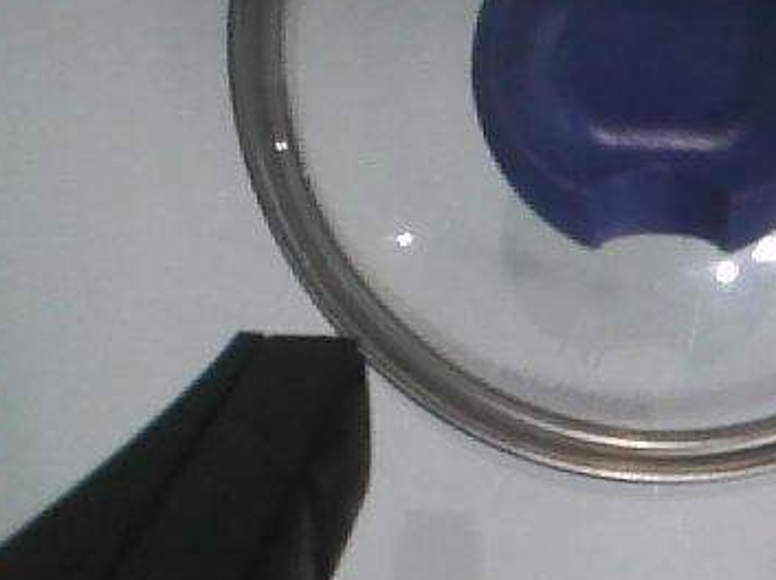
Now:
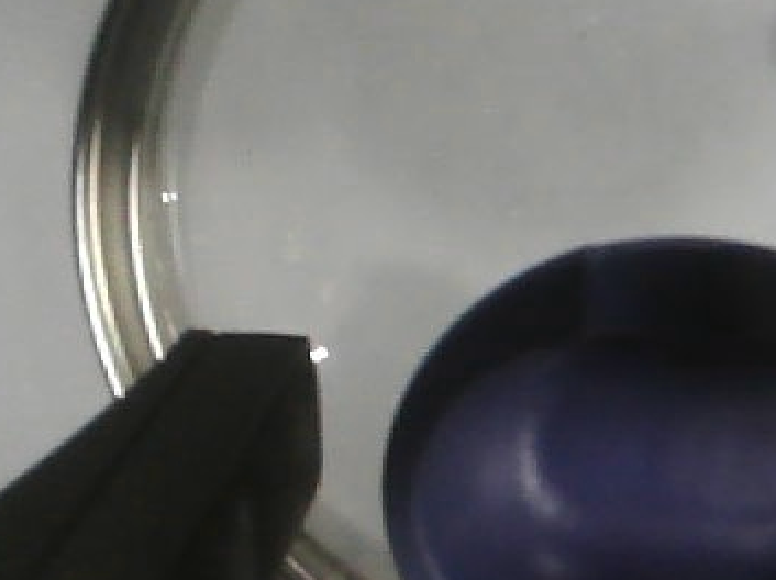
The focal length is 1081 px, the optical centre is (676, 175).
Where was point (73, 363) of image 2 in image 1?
[207, 140]
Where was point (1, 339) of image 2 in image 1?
[154, 120]
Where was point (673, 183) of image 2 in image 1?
out of view
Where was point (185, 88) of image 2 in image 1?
out of view
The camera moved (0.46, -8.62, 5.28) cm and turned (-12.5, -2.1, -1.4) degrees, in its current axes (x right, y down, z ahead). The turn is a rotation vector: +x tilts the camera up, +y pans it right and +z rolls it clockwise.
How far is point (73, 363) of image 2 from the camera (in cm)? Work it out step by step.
In image 1: (207, 140)
Lens distortion: too large to triangulate
Depth by eye ≈ 16.5 cm
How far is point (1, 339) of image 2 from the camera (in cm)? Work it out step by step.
In image 1: (154, 120)
Lens distortion: too large to triangulate
Depth by eye ≈ 16.4 cm
